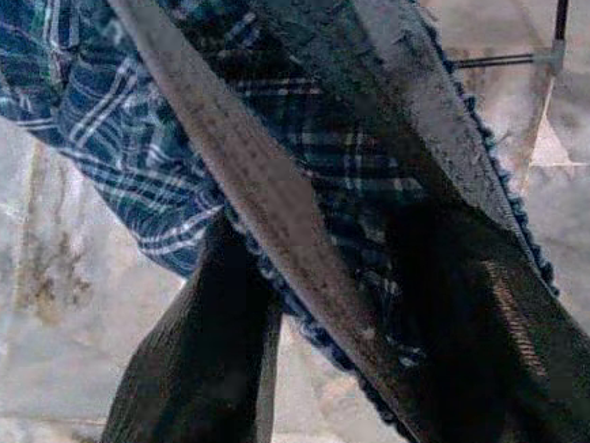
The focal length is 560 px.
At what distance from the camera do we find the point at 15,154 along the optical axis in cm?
123.4

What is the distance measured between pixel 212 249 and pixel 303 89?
3.9 cm

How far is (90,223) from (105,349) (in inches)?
10.67

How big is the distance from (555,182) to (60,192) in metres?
0.95

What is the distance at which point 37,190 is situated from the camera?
45.47 inches

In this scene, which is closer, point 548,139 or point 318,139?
point 318,139

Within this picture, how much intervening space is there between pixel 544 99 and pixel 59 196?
97.9 cm

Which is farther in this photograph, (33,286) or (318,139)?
(33,286)

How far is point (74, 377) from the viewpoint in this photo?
2.981 feet

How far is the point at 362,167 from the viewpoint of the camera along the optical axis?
0.314 ft

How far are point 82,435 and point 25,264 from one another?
1.201ft

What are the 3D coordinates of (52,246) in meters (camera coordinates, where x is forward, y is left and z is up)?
(1.063, 0.462, -0.047)

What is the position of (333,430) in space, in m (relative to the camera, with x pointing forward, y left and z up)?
(0.784, -0.055, -0.295)

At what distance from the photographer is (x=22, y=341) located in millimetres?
964

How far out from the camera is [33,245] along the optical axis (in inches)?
42.33

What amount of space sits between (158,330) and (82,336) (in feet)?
3.15

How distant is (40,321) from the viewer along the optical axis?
0.98 m

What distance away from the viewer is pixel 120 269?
3.283 ft

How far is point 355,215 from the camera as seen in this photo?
95mm

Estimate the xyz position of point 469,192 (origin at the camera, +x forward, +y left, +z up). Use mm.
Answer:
(88, -28, 5)
